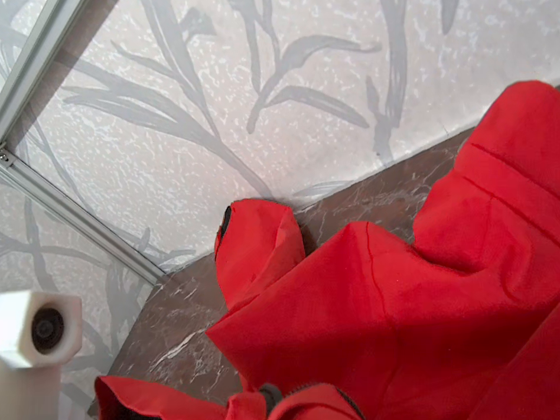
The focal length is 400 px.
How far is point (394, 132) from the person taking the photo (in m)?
0.515

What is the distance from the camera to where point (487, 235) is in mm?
233

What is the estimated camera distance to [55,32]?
0.519 m

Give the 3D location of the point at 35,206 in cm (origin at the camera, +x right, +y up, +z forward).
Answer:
(-48.0, 0.5, 78.8)

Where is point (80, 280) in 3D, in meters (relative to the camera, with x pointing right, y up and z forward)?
(-0.402, -0.135, 0.805)

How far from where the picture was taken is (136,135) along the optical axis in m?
0.651

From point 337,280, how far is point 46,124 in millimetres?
615

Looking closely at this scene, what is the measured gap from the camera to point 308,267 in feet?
1.007

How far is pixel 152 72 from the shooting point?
562mm

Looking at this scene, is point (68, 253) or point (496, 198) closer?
point (496, 198)

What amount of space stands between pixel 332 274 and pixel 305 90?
285 mm

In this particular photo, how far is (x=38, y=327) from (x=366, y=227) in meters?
0.216

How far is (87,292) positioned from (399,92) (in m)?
0.689

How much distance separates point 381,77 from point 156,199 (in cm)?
46.0

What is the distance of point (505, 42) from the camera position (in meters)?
0.412

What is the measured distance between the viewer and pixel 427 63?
0.449 m

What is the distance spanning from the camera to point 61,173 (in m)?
0.769

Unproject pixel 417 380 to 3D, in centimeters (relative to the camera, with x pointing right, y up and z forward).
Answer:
(8.9, -10.3, 25.1)

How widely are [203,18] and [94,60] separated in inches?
7.50

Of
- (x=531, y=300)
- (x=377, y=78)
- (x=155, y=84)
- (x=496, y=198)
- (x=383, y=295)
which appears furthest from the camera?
(x=155, y=84)

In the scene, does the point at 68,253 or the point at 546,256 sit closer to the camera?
the point at 546,256

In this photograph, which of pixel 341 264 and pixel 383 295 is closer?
pixel 383 295

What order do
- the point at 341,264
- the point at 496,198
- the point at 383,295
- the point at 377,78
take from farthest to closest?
the point at 377,78 → the point at 341,264 → the point at 383,295 → the point at 496,198
